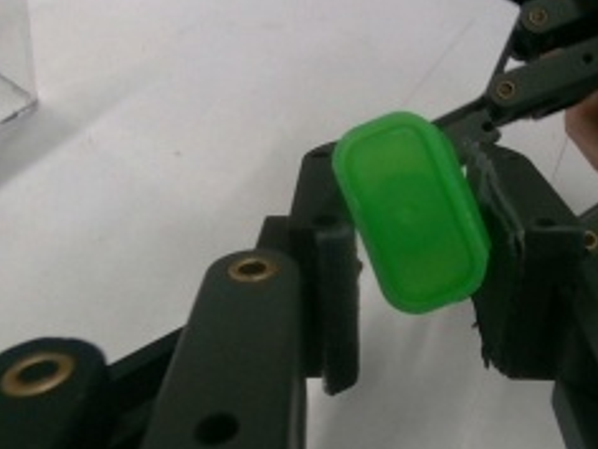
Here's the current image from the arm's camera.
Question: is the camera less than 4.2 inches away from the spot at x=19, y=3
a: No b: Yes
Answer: a

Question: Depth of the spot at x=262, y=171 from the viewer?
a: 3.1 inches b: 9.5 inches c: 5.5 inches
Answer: b

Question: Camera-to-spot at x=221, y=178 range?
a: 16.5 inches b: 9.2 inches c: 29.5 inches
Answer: b

